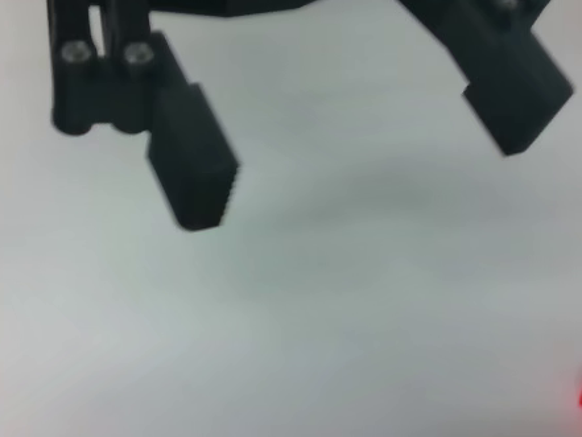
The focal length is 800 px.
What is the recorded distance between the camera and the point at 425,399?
255 mm

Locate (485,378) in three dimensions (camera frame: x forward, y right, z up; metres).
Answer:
(0.260, 0.063, -0.052)

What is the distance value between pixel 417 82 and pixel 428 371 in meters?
0.187

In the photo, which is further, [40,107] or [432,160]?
[40,107]

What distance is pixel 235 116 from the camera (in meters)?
0.392

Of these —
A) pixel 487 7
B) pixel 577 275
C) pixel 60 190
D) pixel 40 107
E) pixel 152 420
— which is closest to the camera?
pixel 487 7

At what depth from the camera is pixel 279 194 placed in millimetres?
341

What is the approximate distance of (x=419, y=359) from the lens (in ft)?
0.878

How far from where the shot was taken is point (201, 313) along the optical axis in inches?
11.38

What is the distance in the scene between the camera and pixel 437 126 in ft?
1.229

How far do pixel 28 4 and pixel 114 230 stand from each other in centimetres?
24.6

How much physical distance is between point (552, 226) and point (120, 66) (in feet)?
0.684

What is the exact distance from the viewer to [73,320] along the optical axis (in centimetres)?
29.0

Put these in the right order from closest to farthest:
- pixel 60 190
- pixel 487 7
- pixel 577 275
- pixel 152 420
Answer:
pixel 487 7 < pixel 152 420 < pixel 577 275 < pixel 60 190

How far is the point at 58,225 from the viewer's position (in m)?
0.333

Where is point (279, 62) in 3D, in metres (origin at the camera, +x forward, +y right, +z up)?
(0.431, -0.006, 0.083)

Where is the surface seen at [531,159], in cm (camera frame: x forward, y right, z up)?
(35.0, 10.3, 2.5)

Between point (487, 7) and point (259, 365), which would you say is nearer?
point (487, 7)

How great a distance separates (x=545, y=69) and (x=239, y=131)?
0.683ft

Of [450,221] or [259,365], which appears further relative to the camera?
[450,221]

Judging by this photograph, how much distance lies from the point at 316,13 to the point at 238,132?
0.414 feet

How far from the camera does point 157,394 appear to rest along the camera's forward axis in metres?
0.261
